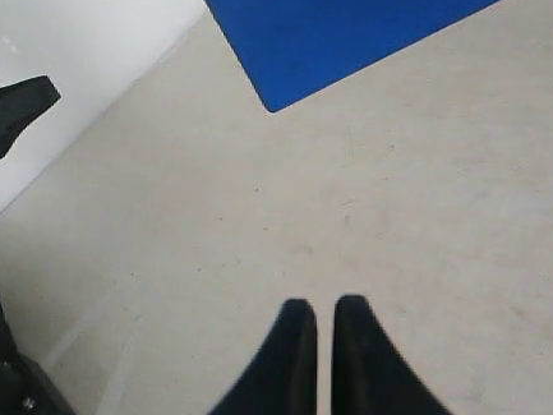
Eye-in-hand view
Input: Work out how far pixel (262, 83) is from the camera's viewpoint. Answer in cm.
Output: 29
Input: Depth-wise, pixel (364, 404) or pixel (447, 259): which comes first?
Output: pixel (364, 404)
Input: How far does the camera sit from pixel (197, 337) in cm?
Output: 51
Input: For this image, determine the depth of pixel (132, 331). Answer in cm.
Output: 57
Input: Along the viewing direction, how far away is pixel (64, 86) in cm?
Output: 96
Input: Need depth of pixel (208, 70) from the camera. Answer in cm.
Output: 90
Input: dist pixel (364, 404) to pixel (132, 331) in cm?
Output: 51
